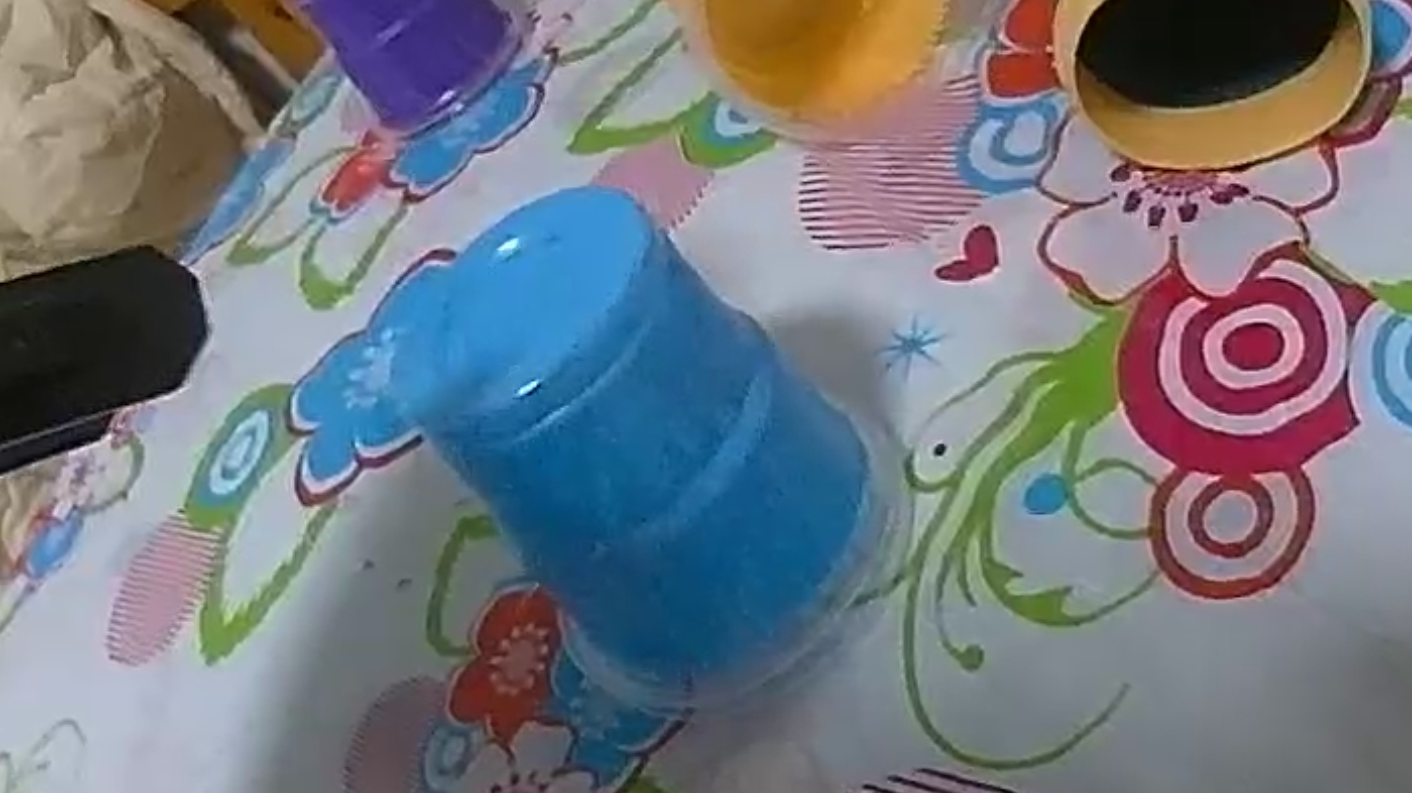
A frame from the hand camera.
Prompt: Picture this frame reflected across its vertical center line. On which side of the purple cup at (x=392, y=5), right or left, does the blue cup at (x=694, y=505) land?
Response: Left

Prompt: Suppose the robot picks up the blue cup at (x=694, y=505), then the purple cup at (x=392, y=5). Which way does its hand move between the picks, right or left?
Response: Left

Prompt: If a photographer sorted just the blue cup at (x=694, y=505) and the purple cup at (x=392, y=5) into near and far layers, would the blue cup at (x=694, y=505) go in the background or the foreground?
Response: The foreground

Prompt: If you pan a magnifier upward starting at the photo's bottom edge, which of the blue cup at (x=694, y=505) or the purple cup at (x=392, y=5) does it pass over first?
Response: The blue cup

